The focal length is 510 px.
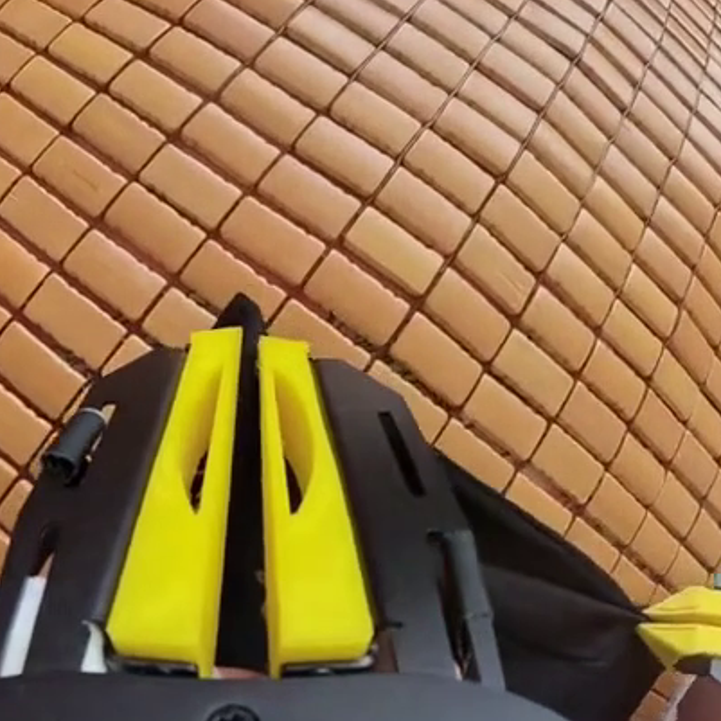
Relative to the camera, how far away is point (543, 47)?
271mm

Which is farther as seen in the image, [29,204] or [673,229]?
[673,229]

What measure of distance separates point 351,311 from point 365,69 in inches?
5.08

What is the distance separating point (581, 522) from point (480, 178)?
0.180 meters

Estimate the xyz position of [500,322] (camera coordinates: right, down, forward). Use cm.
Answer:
(6.8, -1.7, 24.3)

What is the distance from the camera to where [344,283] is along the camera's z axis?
0.224m

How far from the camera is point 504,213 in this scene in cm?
24.9

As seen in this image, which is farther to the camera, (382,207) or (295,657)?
(382,207)

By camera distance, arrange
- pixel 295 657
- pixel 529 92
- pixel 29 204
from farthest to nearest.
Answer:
pixel 529 92 → pixel 29 204 → pixel 295 657

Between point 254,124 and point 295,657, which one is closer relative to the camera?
point 295,657

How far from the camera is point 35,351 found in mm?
187

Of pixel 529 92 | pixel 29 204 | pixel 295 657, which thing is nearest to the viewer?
pixel 295 657

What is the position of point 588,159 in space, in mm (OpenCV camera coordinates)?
(137, -112, 270)

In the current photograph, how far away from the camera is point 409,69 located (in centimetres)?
24.4

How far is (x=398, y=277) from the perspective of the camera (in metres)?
0.231

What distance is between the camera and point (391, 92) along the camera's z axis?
239 millimetres

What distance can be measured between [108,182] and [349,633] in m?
0.212

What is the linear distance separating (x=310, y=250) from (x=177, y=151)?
0.078 metres

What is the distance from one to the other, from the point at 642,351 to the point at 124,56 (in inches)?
12.44

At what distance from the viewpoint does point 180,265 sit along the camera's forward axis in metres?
0.207

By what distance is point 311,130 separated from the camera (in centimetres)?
22.7

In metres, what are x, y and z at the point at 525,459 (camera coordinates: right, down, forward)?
(0.081, 0.047, 0.240)

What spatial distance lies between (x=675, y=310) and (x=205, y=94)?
0.287 m
